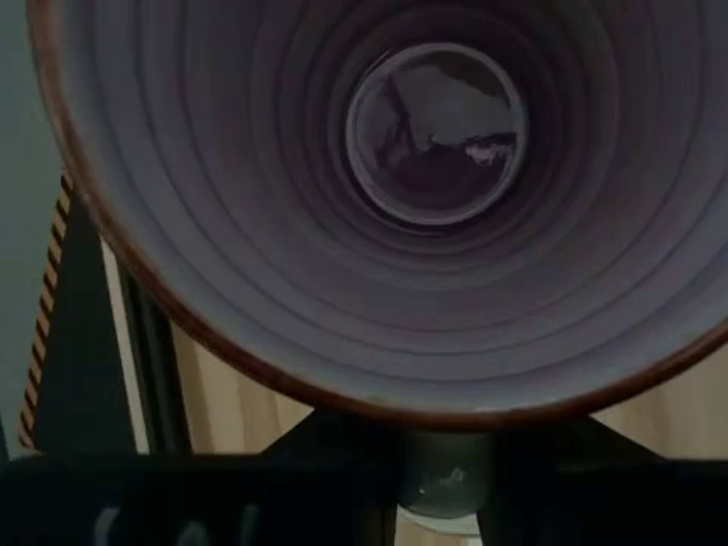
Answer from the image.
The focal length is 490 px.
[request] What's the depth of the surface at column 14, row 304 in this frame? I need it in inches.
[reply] The surface at column 14, row 304 sits about 53.4 inches away.
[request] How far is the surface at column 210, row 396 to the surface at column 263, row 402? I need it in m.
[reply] That's roughly 0.038 metres.
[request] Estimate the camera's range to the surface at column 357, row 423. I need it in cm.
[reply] I'd estimate 6.6 centimetres.
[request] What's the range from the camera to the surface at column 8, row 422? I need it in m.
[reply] Somewhere near 1.393 metres.
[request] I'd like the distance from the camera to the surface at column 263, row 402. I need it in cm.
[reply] Depth: 33.8 centimetres.
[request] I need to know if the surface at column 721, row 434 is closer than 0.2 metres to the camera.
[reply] No
